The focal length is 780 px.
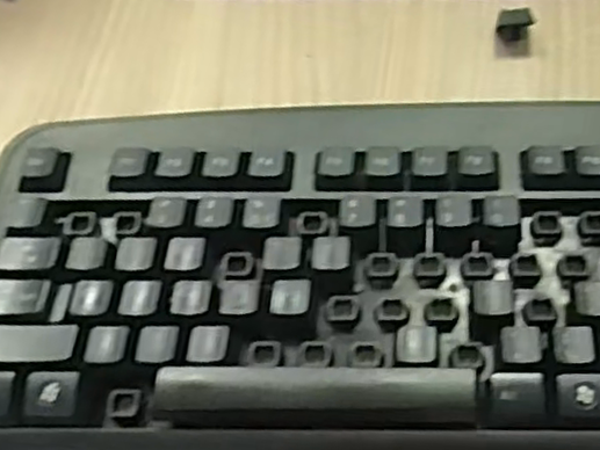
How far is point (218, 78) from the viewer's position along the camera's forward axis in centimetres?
39.2

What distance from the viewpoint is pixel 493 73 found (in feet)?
1.219

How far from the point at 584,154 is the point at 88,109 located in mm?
230

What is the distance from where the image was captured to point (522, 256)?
0.300 meters

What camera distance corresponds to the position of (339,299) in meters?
0.303

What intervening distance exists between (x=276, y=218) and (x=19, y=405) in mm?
116

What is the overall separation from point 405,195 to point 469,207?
26mm

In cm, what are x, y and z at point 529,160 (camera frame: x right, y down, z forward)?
(9.5, -2.6, 31.4)

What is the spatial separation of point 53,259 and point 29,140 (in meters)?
0.066

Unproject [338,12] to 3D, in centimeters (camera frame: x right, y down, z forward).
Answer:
(2.2, -10.5, 40.4)

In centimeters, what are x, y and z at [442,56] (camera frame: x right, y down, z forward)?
(7.1, -8.1, 38.1)

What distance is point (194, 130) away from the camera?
0.355 meters

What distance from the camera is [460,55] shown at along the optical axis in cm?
38.0

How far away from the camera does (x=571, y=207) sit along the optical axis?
1.004 feet

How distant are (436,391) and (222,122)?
159mm

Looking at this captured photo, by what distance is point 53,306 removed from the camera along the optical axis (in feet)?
1.027

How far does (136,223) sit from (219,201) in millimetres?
36

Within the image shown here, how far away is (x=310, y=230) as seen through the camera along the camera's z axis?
1.052 feet
